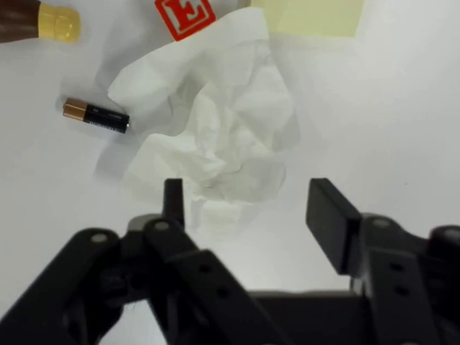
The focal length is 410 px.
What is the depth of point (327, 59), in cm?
29.6
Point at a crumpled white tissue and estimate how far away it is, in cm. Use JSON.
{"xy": [227, 129], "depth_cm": 30.7}
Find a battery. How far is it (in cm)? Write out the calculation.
Location: (97, 114)
Edges: (63, 105), (129, 124)
Span in pixels = sqrt((129 - 63)**2 + (124 - 105)**2) = 69 px
Real span ~ 4.9 cm
Distance from the camera = focal length * real span / span in pixels = 410 * 4.9 / 69 = 29.1 cm
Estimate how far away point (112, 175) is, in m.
0.33
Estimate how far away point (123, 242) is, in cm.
12.5
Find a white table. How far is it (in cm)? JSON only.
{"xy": [0, 191], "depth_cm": 33.2}
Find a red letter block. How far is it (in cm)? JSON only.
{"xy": [185, 10], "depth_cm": 24.7}
